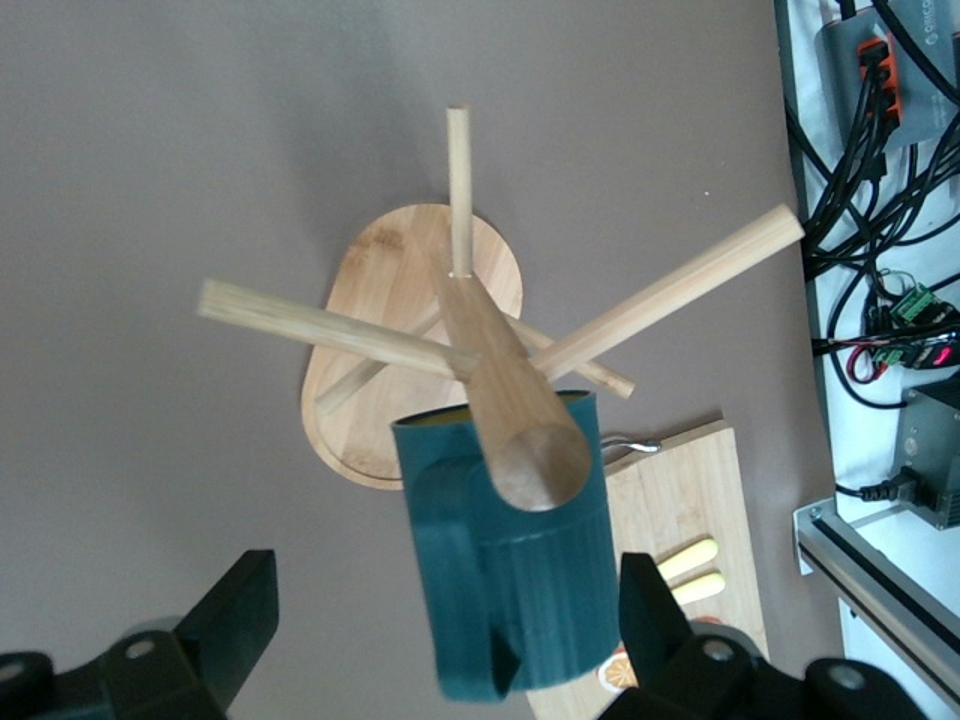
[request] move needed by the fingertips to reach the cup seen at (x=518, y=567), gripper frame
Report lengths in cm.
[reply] Right by 2.0 centimetres, up by 0.5 centimetres, forward by 0.0 centimetres.
